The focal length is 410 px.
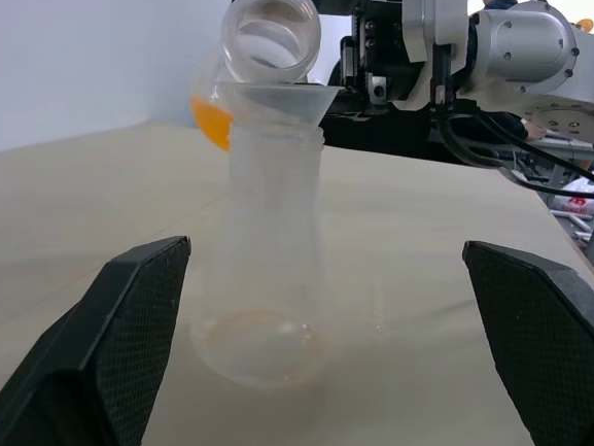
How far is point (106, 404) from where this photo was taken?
6.1 centimetres

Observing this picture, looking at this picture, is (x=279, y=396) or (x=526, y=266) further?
(x=279, y=396)

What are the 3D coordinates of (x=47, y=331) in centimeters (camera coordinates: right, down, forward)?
(-3.8, 1.7, 6.2)

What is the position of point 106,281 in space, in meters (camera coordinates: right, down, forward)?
(-0.033, 0.010, 0.070)

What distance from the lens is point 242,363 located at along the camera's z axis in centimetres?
23.1

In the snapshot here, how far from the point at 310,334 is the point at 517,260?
0.197 meters

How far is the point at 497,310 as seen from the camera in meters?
0.085

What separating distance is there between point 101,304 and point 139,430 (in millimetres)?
24

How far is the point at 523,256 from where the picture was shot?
0.081 meters

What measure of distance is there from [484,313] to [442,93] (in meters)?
0.146

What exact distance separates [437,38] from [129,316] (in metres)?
0.189

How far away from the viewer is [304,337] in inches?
10.16

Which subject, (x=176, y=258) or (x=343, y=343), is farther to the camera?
(x=343, y=343)

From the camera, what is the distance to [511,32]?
23.2 centimetres

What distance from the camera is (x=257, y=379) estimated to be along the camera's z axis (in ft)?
0.728

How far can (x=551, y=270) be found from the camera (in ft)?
0.245

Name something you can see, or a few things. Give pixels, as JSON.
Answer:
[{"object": "funnel", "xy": [279, 94]}, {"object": "bottle", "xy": [269, 255]}]

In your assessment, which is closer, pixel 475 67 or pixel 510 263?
pixel 510 263
